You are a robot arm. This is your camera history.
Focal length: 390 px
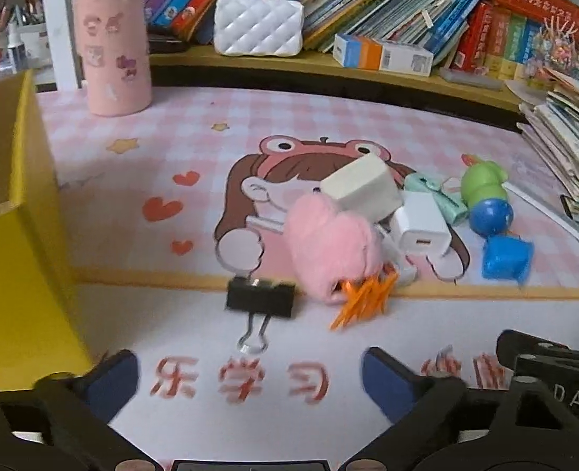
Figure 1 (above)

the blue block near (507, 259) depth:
28.6 centimeters
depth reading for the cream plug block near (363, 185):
28.7 centimeters
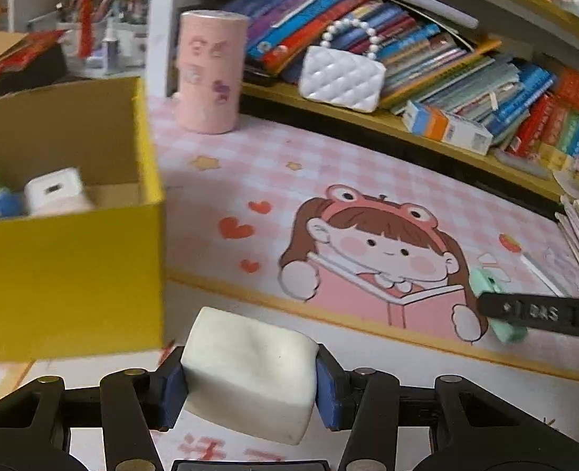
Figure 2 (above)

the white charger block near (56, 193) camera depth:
27.3 centimeters
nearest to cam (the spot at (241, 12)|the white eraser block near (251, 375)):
The white eraser block near (251, 375)
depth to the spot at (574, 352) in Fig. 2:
34.0 centimeters
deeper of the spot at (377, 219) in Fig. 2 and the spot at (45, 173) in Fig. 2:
The spot at (377, 219) in Fig. 2
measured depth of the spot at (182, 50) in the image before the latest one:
54.4 centimeters
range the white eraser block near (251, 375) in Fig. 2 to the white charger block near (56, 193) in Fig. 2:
24.2 centimeters
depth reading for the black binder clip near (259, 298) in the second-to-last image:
24.1 centimeters
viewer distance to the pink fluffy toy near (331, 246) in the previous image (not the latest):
23.2 centimeters
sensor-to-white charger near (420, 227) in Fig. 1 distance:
29.3 centimeters
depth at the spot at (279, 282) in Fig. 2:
33.0 centimeters
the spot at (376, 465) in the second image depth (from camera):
6.0 centimeters
